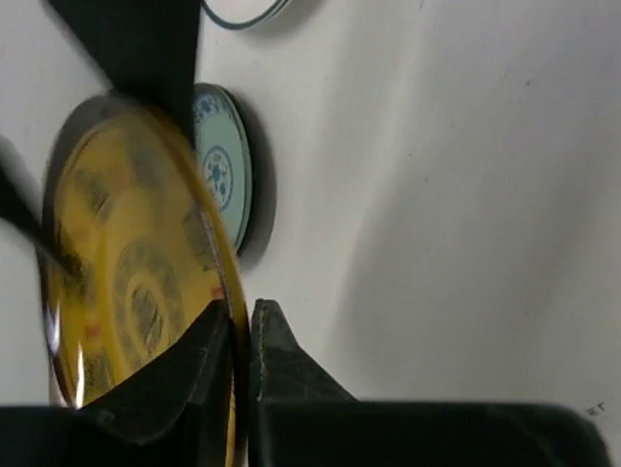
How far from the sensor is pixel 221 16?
0.41m

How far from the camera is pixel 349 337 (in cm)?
35.0

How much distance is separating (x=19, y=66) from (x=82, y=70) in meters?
0.07

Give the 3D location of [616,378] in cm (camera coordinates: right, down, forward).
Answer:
(11.9, 5.7, 22.7)

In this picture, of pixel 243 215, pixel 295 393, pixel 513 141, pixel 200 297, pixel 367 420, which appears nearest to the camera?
pixel 367 420

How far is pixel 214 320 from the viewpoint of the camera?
0.414 ft

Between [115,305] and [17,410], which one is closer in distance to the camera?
[17,410]

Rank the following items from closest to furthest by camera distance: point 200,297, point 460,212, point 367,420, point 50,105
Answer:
point 367,420
point 200,297
point 460,212
point 50,105

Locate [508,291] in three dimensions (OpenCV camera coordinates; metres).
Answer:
(0.089, 0.026, 0.261)

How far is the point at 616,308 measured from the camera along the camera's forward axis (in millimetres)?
225

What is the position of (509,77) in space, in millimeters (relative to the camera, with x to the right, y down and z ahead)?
(86, -69, 253)

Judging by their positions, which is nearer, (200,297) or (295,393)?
(295,393)

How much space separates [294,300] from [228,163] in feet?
0.39

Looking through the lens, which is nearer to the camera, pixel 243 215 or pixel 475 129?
pixel 475 129

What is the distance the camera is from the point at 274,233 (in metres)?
0.41

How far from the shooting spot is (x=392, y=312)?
0.32 metres

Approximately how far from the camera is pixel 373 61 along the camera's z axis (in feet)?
1.04

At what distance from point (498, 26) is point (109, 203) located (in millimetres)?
185

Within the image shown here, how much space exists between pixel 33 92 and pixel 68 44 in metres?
0.07

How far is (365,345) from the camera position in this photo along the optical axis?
0.34m

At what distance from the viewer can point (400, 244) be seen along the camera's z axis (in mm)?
311

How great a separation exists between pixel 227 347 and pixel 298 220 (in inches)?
10.24

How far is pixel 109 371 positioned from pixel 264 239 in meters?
0.21
